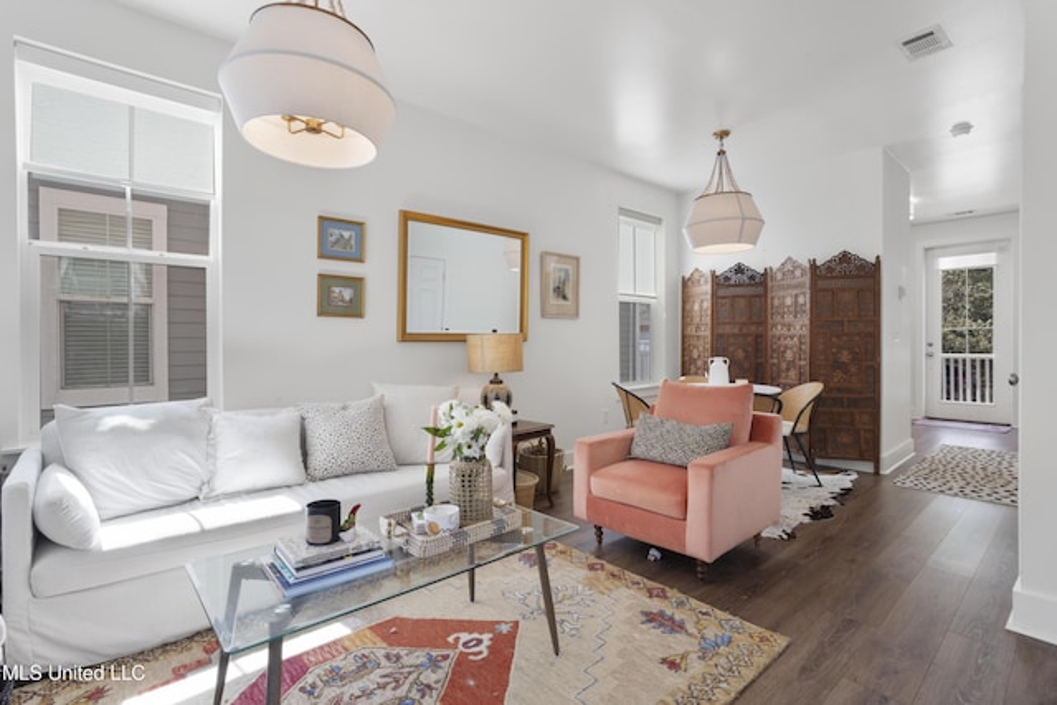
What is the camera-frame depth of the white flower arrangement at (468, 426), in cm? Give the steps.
Edges: (424, 426), (510, 425)
Real size across the view ≈ 32.0 cm
Apparent size = √((510 − 424)² + (426 − 425)²) = 86 px
Focal length ≈ 540 px
Distance = focal length × real size ÷ apparent size = 540 × 32.0 ÷ 86 = 200.9 cm
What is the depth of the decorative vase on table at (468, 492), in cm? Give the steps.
Edges: (469, 460), (474, 524)
Real size across the view ≈ 24.3 cm
Apparent size = √((474 − 469)² + (524 − 460)²) = 64 px
Distance = focal length × real size ÷ apparent size = 540 × 24.3 ÷ 64 = 205.0 cm
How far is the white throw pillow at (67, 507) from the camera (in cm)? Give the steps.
Edges: (63, 466), (63, 546)
Real size across the view ≈ 28.5 cm
Apparent size = 546 − 466 = 80 px
Distance = focal length × real size ÷ apparent size = 540 × 28.5 ÷ 80 = 192.4 cm
